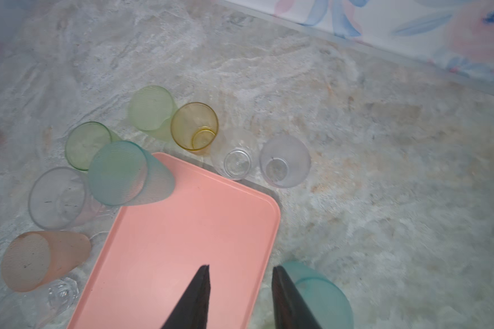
If we only count the gripper's forward direction, how far is the tall teal tumbler seen at <130, 178> from the fingertips?
150 millimetres
how far is the hand from the tray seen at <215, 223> at the finger tips
249 millimetres
Give the lateral move that would center the gripper on the tall teal tumbler seen at <130, 178>.
138 millimetres left
